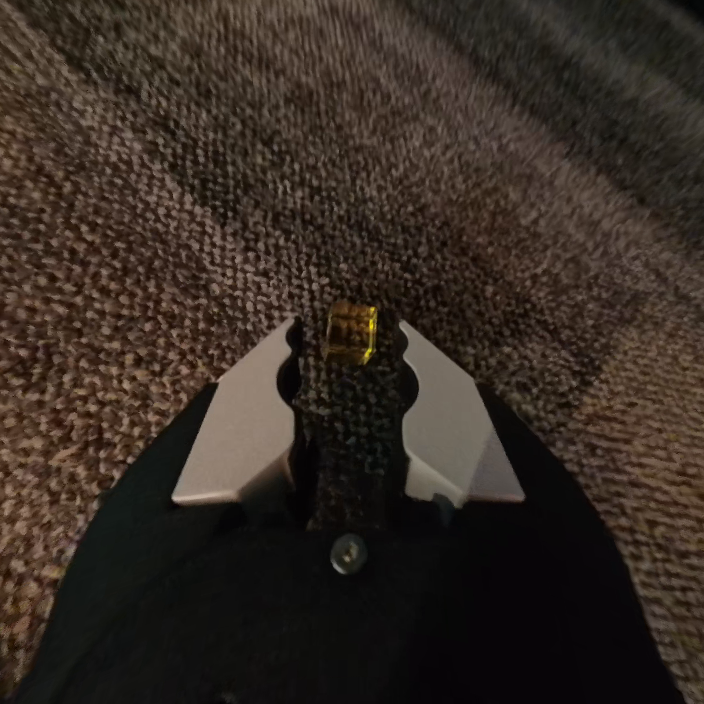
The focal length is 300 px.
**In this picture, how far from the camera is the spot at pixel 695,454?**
189 mm

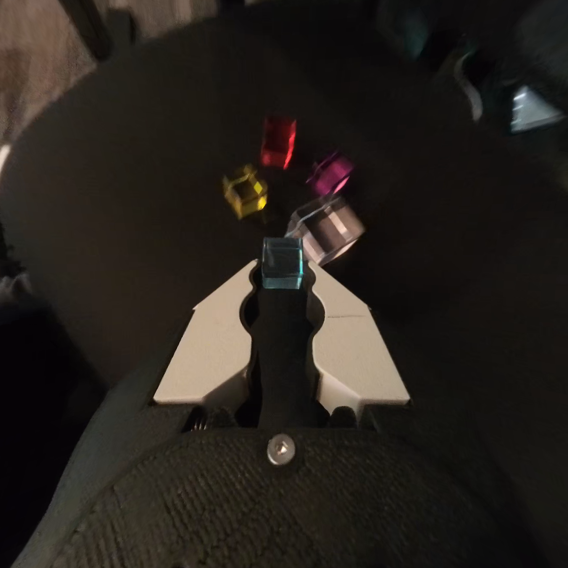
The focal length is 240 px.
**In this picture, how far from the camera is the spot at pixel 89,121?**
199 mm

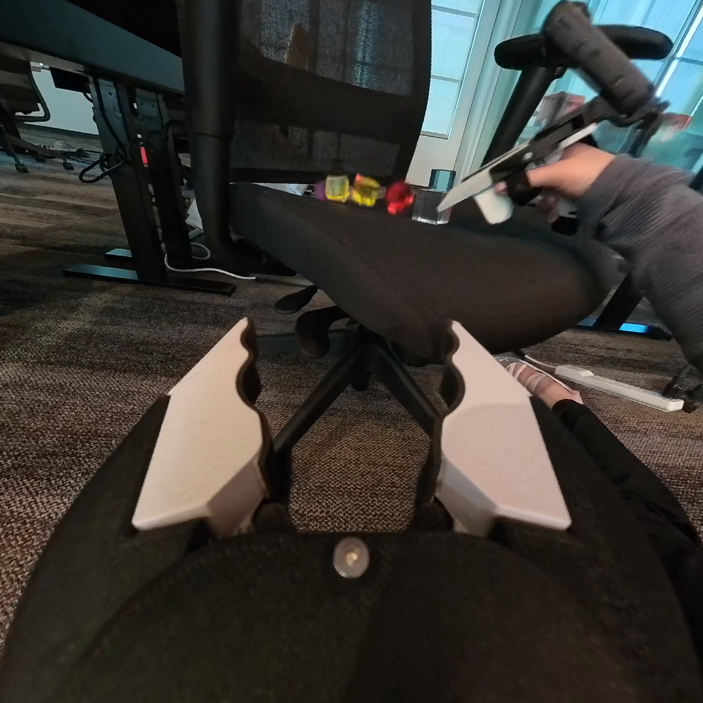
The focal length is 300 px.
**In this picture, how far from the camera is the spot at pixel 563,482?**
65 mm

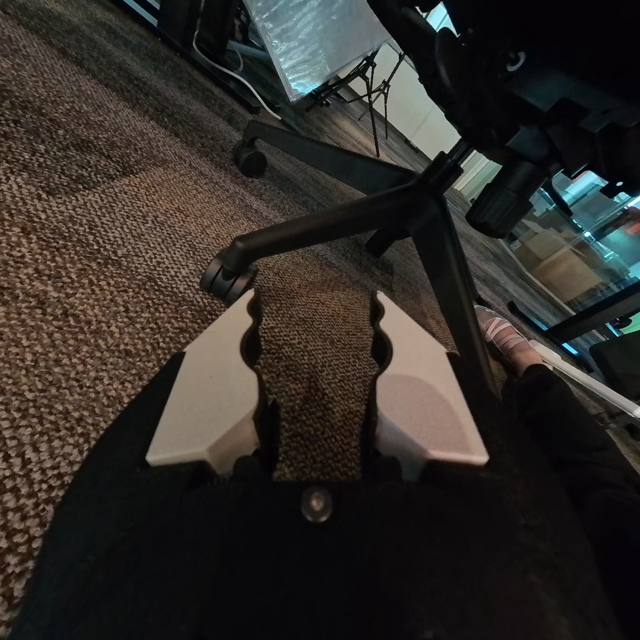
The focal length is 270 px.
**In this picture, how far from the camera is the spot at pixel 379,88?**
2741 mm

